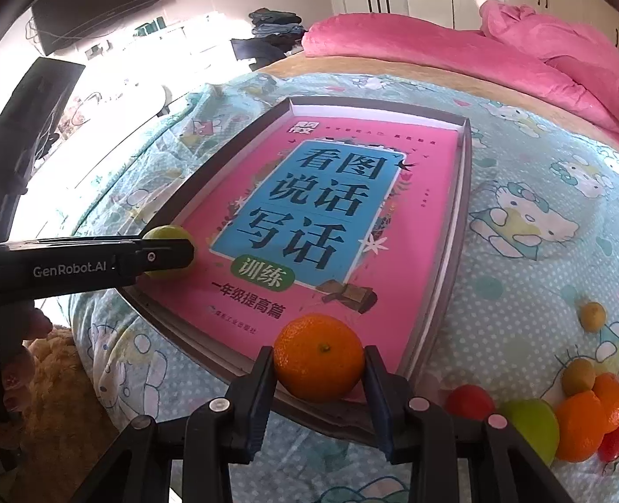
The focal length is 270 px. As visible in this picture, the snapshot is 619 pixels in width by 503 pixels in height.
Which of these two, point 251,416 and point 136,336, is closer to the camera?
point 251,416

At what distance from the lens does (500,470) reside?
3.7 cm

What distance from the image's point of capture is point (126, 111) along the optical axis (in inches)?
33.64

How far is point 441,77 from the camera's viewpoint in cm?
41.9

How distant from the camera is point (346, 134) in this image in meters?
0.279

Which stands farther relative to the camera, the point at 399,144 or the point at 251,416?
the point at 399,144

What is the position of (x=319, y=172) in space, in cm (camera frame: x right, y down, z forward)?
(0.9, -7.3, 23.9)

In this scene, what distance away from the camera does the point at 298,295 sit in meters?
0.165

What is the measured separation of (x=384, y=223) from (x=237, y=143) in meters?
0.183

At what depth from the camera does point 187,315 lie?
0.560 ft

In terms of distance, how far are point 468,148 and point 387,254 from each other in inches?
5.12

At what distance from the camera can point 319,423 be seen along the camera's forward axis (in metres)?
0.096

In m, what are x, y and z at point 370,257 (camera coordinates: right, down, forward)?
(0.040, 0.004, 0.172)

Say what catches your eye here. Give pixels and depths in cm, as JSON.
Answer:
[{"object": "dimpled round orange", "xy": [319, 356], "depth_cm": 9.6}]

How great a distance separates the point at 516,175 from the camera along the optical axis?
0.212 meters

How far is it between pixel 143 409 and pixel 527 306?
10.98 inches

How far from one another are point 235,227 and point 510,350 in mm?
219

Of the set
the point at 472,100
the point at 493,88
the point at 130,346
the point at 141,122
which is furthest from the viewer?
the point at 141,122
